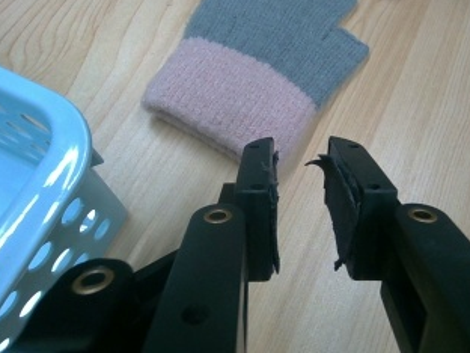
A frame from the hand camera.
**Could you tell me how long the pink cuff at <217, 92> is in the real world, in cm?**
8.1 centimeters

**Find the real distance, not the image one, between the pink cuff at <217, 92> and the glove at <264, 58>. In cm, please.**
3.8 centimeters

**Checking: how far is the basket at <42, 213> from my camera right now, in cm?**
7.5 centimeters

